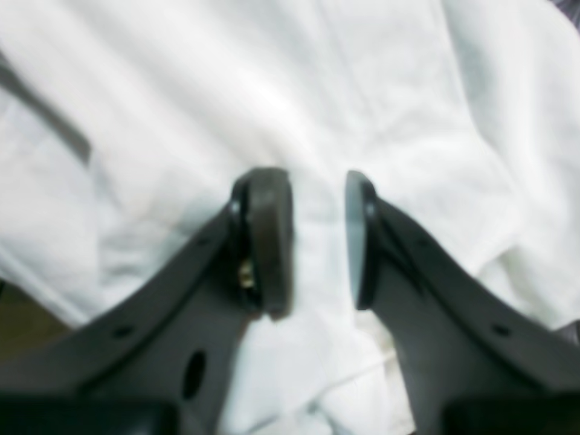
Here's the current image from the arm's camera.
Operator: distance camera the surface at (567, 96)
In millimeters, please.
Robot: ~112 millimeters.
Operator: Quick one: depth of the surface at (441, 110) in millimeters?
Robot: ~115 millimeters.
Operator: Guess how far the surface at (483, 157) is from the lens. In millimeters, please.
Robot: ~117 millimeters.
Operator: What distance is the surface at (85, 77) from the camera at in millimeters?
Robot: ~108 millimeters.
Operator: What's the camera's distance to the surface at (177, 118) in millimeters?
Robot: ~108 millimeters.
